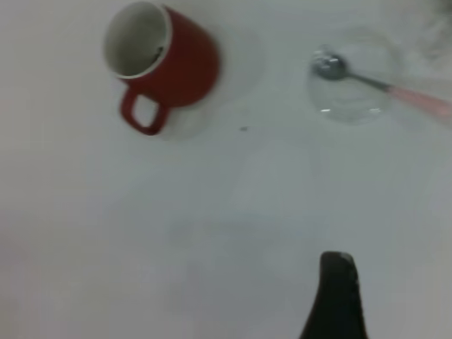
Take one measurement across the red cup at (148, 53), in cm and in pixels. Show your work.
True span: about 10.9 cm
Edges: (117, 13), (188, 105)
Apparent span = sqrt((188 - 117)^2 + (105 - 13)^2) = 116 px
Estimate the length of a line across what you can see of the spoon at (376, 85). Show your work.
True span: about 13.7 cm
Edges: (314, 59), (449, 117)
Apparent span = sqrt((449 - 314)^2 + (117 - 59)^2) = 147 px
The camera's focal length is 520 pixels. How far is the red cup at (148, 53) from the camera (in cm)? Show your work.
Distance = focal length * true span / apparent span = 520 * 10.9 / 116 = 48.9 cm
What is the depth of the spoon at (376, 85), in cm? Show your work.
Distance = focal length * true span / apparent span = 520 * 13.7 / 147 = 48.5 cm
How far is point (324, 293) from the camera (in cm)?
10.3
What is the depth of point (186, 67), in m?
0.49
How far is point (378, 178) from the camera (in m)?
0.46
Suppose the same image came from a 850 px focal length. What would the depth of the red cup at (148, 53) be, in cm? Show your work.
Distance = focal length * true span / apparent span = 850 * 10.9 / 116 = 79.9 cm
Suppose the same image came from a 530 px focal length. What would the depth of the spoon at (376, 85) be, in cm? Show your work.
Distance = focal length * true span / apparent span = 530 * 13.7 / 147 = 49.4 cm
